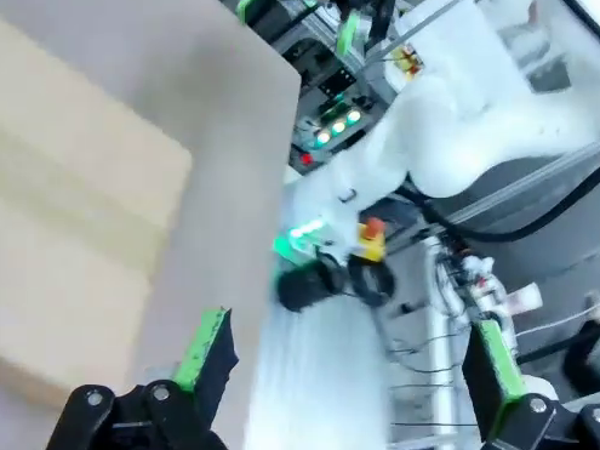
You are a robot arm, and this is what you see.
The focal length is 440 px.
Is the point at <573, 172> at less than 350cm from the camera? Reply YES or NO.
YES

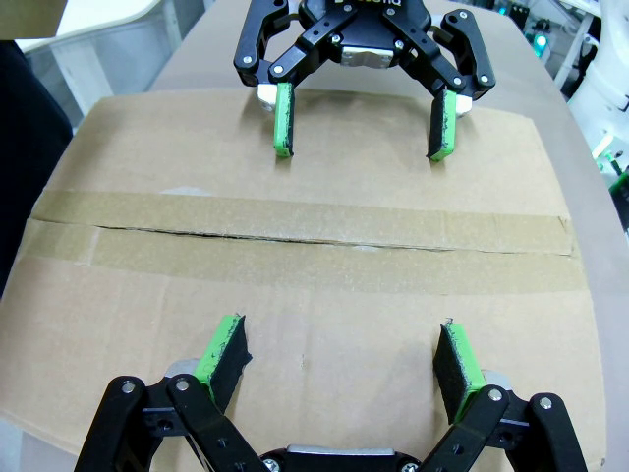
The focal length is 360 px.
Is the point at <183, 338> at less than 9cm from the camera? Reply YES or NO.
NO

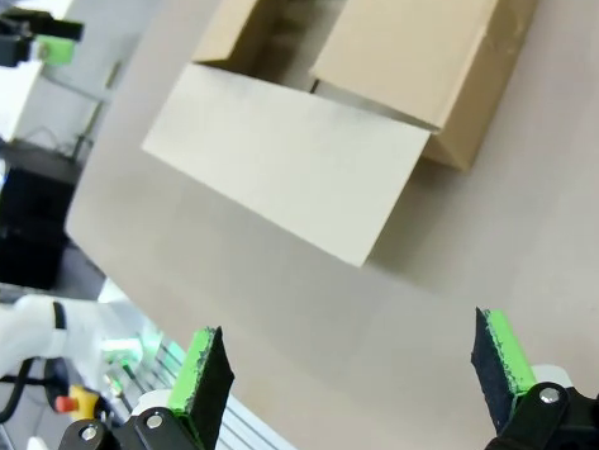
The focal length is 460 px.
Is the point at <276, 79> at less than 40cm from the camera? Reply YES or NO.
NO

